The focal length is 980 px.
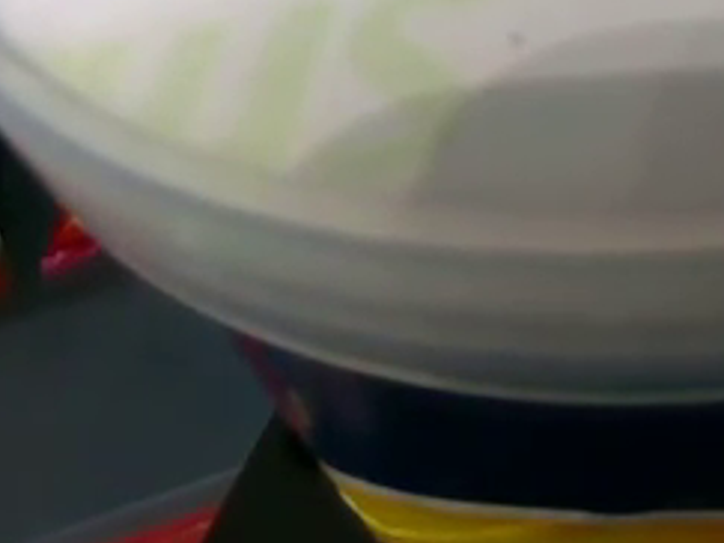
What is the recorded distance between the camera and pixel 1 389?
47.2 cm

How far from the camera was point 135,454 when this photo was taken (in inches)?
16.20

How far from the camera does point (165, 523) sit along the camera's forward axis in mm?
381

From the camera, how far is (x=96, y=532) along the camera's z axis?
15.32 inches

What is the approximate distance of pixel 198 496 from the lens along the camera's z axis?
0.383 meters

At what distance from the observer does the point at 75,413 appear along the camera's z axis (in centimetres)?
44.2

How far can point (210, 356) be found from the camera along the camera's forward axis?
1.432 feet

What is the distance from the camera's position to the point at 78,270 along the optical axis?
0.518 metres
